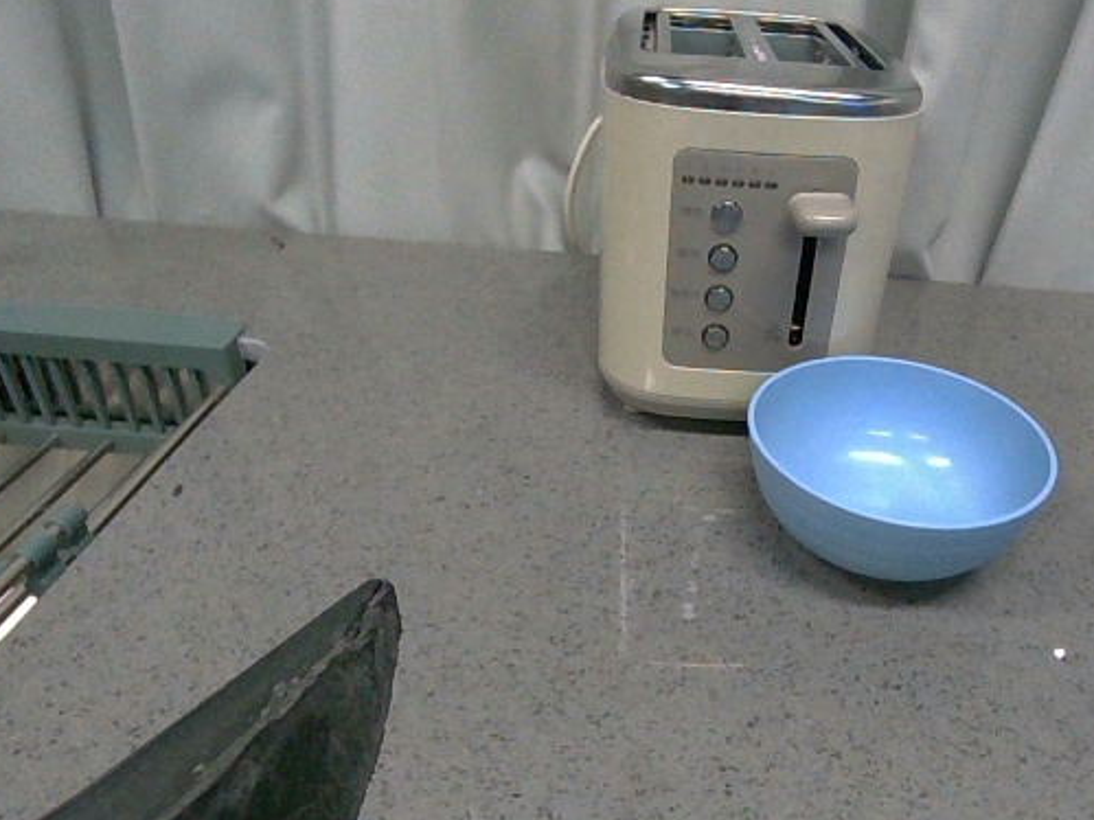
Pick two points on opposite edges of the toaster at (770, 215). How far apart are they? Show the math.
Real size: about 14.5 cm
Endpoints: (602, 209), (898, 221)
Size in the image = sqrt((898 - 602)^2 + (221 - 209)^2) = 296 px
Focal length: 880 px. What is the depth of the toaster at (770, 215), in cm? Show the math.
Depth = focal length * real size / size in the image = 880 * 14.5 / 296 = 43.1 cm
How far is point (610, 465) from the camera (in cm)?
45.7
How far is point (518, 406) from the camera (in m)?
0.50
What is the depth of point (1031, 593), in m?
0.40
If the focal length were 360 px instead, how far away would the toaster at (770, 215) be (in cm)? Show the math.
Depth = focal length * real size / size in the image = 360 * 14.5 / 296 = 17.6 cm
